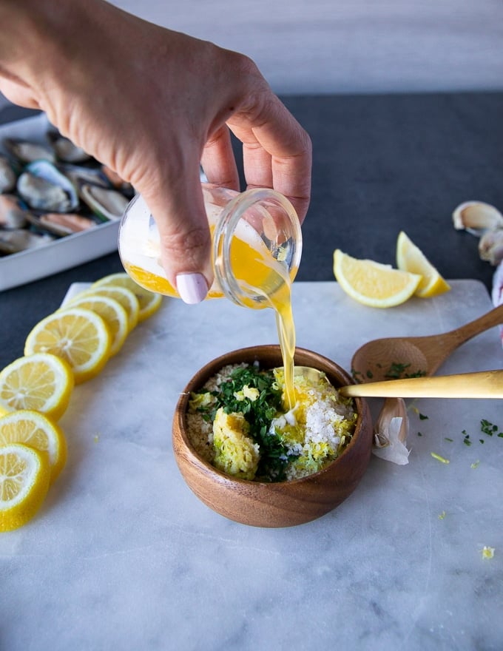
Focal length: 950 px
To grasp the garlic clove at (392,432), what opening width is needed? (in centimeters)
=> Roughly 2.0 centimeters
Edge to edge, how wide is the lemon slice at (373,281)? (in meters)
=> Roughly 0.032 meters
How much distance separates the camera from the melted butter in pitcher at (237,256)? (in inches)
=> Roughly 19.8 inches
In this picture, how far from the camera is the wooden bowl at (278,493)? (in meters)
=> Roughly 0.507 meters
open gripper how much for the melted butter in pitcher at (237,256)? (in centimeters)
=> Roughly 6.4 centimeters
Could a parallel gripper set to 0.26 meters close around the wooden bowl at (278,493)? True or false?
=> True
